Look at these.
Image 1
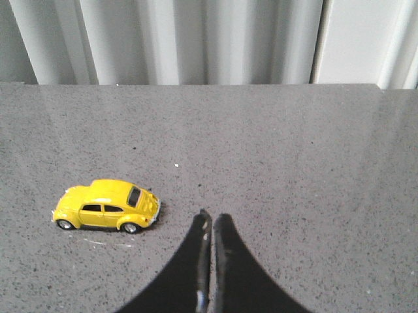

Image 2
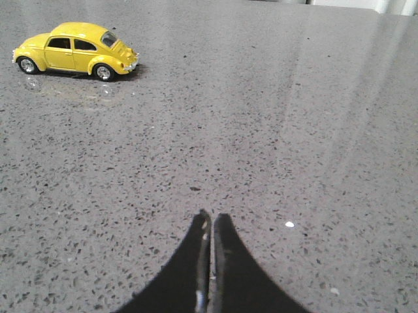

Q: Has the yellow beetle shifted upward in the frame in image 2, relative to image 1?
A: Yes
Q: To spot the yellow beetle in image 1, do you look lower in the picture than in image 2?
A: Yes
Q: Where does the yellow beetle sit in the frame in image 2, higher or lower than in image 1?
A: Higher
